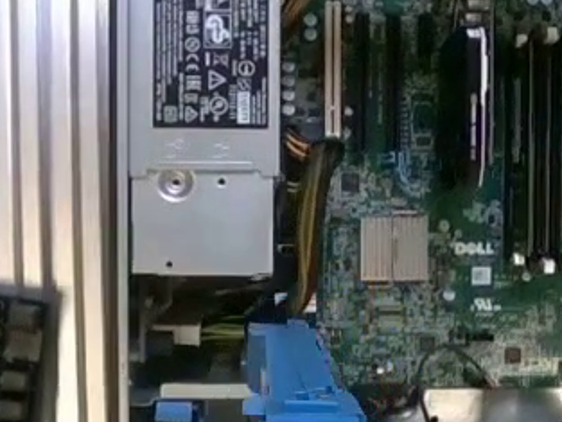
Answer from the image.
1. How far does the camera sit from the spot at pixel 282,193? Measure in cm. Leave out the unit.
44.1
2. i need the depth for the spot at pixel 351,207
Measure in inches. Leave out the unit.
18.5
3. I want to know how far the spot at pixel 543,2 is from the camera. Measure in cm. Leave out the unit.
47.4
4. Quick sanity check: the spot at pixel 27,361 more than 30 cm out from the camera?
Yep
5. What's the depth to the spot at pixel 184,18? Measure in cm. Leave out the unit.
31.5
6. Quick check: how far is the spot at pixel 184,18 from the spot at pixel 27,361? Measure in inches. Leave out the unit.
10.0
